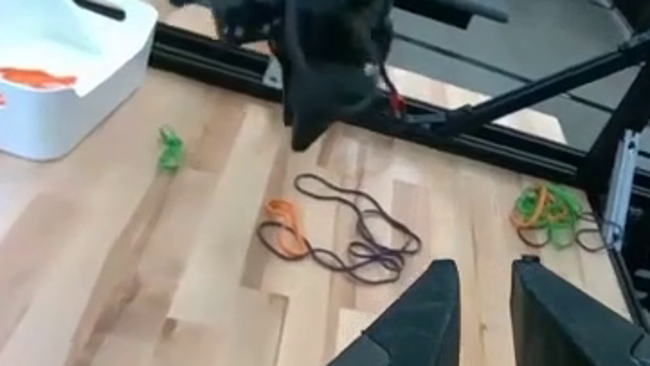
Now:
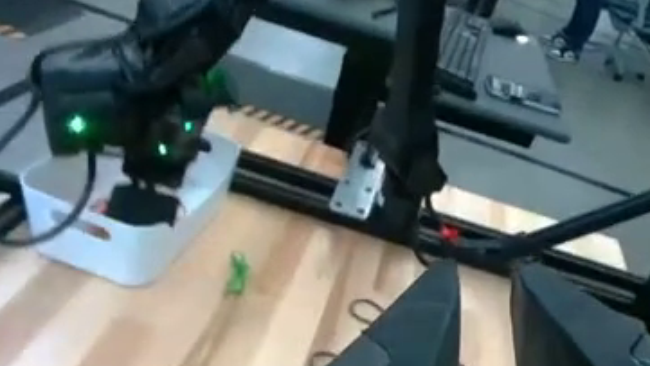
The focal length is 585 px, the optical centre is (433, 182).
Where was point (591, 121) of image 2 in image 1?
[518, 17]
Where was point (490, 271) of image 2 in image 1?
[433, 146]
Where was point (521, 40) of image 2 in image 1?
out of view
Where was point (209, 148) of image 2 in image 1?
[123, 16]
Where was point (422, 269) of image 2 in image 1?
[365, 145]
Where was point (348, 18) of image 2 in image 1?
out of view
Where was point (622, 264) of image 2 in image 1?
[561, 137]
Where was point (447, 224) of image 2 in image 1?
[389, 100]
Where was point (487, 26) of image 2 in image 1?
out of view
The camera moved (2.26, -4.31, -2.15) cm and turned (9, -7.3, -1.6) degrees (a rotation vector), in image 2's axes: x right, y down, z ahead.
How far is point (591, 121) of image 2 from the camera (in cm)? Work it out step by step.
Match in image 1: (518, 17)
Lens distortion: small
Without the rotation = (518, 17) rotated by (-9, 7.3, 1.6) degrees = (596, 113)
Disparity in y = 113 − 121 = -8 px, too small to triangulate
Depth ≈ 397.5 cm
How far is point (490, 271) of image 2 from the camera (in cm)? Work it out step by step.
Match in image 1: (433, 146)
Lens distortion: small
Without the rotation = (433, 146) rotated by (-9, 7.3, 1.6) degrees = (508, 239)
Disparity in y = 239 − 271 = -32 px
Pixels from centre = 239 − 182 = 57 px
Depth = (focal length × move down − pixels from centre × move ahead) / disparity = (585 × (-4.31) − 57 × (-2.15)) / (-32) = (-2521.35 − (-122.55)) / (-32) = -2398.8 / (-32) = 75.0 cm
